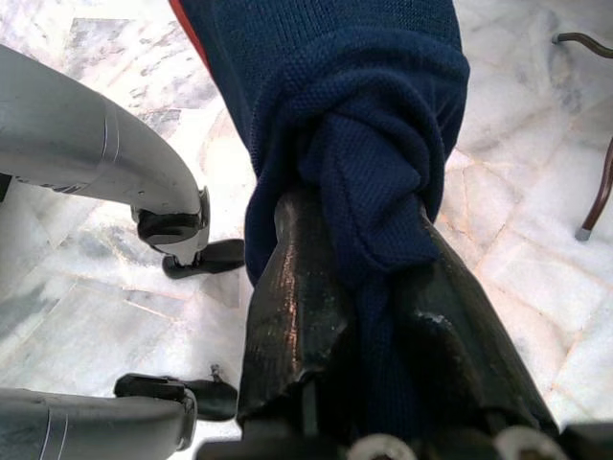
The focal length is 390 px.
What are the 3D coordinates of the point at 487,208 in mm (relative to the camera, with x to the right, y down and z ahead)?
(400, -36, 864)

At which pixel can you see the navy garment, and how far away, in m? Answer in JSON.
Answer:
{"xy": [335, 104], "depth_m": 0.068}

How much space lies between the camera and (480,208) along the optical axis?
2.836 feet

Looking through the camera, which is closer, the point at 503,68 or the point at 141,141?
the point at 141,141

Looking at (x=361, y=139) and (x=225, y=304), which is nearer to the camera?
(x=361, y=139)

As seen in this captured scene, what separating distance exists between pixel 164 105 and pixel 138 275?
1.377 ft

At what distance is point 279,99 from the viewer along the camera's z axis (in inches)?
2.85

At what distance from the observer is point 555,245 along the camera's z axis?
83.3 cm

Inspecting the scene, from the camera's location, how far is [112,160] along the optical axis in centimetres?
33.1

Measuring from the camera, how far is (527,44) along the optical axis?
40.33 inches

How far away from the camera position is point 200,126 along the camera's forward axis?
0.92 meters

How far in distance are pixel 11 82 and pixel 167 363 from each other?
2.025 ft

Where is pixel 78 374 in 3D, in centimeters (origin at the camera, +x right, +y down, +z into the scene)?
(-45.3, 29.3, 74.6)

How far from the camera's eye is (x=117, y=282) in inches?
31.72

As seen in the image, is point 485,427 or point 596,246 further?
point 596,246

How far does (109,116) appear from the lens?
1.080ft

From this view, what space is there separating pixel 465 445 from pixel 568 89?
1177 millimetres

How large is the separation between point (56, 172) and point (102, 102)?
7.7 centimetres
